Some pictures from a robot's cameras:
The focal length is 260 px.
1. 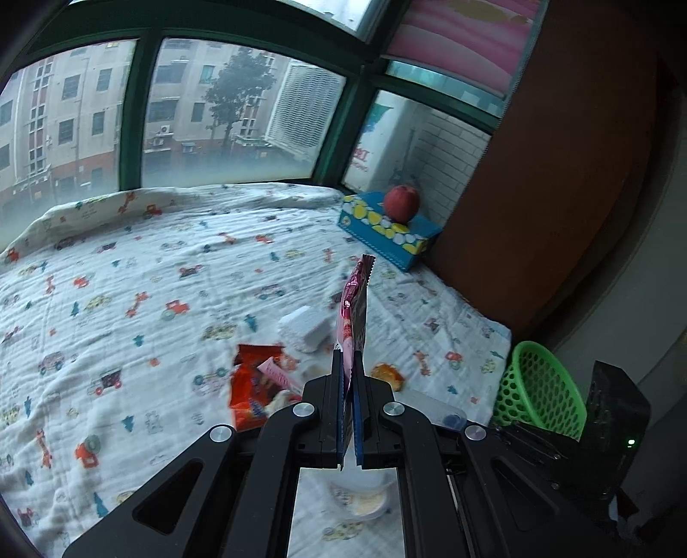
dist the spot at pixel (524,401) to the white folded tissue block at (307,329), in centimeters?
About 35.7 centimeters.
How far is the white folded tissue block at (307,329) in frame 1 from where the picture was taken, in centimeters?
About 34.8 centimeters.
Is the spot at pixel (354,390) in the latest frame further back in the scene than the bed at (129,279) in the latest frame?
No.
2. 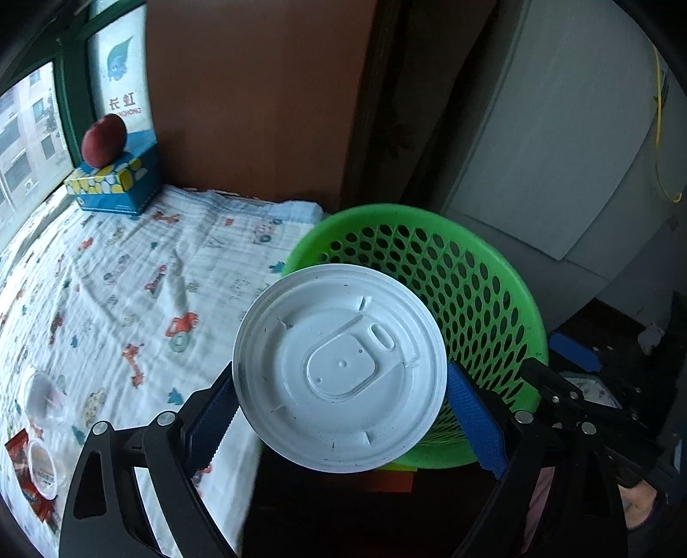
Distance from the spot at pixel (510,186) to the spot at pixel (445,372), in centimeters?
About 51.6 centimeters.
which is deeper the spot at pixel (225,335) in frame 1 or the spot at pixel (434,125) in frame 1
The spot at pixel (434,125) in frame 1.
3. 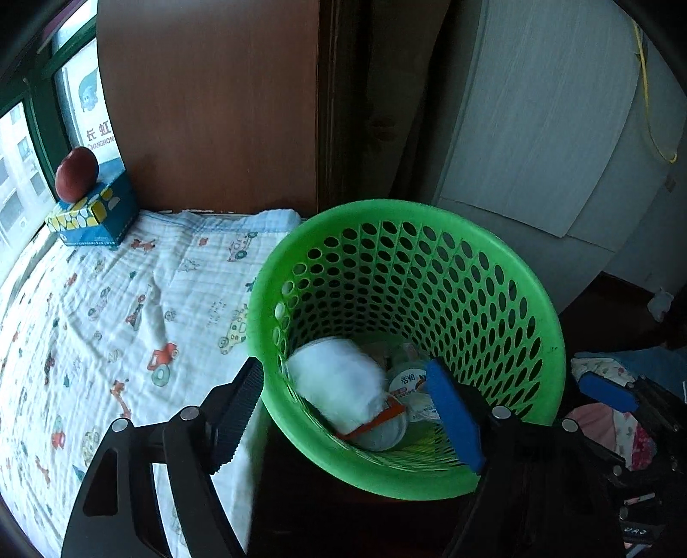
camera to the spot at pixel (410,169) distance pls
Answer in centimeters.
About 59.1 centimeters.
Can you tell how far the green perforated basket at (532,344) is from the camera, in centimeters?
About 20.5 centimeters.
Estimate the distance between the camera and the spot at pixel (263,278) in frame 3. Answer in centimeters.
About 19.4 centimeters.
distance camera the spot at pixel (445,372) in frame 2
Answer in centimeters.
About 10.5 centimeters.
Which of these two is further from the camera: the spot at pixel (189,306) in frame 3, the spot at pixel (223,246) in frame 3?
The spot at pixel (223,246) in frame 3.
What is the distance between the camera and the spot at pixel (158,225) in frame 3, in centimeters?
About 30.4 centimeters.
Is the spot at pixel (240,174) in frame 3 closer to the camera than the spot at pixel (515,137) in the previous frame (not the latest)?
Yes.
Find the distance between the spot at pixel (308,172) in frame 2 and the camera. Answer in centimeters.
About 29.9 centimeters.
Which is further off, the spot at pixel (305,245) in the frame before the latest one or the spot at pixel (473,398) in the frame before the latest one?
The spot at pixel (305,245) in the frame before the latest one.
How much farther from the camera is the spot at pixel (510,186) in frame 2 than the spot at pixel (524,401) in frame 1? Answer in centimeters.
11.6 centimeters.
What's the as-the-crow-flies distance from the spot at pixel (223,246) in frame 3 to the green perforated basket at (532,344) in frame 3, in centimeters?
About 34.5 centimeters.
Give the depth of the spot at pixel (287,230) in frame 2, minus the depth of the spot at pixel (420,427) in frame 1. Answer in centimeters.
23.5 centimeters.
